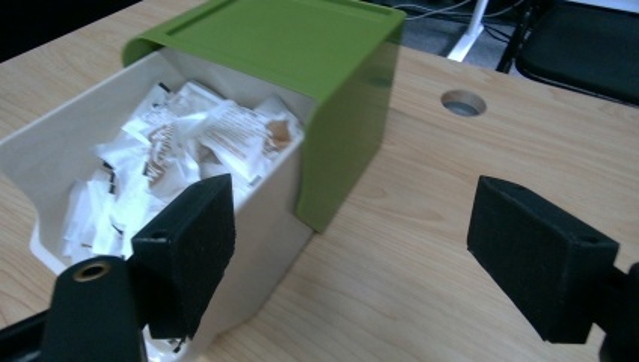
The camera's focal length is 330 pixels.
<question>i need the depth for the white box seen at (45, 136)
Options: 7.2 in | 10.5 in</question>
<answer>7.2 in</answer>
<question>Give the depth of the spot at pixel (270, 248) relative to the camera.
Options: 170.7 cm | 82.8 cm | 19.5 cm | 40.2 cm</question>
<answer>19.5 cm</answer>
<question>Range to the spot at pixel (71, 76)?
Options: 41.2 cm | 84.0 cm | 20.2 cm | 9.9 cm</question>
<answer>41.2 cm</answer>
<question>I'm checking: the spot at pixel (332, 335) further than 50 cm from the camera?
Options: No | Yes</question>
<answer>No</answer>
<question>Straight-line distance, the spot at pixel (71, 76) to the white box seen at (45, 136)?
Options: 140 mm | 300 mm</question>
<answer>300 mm</answer>
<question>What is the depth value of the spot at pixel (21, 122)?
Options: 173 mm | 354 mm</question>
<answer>354 mm</answer>
